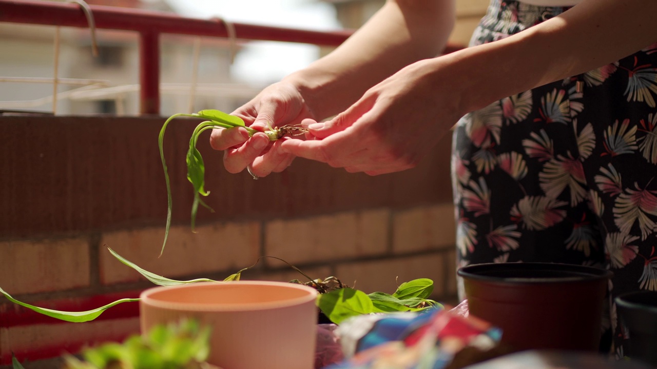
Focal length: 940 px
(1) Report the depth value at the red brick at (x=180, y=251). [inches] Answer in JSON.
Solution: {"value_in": 62.5}
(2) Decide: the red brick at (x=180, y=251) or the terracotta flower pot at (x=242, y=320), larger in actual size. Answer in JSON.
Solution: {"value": "red brick"}
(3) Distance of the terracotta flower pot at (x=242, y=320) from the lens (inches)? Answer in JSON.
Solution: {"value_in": 28.4}
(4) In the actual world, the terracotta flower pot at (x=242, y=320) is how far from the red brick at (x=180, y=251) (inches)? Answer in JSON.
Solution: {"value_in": 34.8}
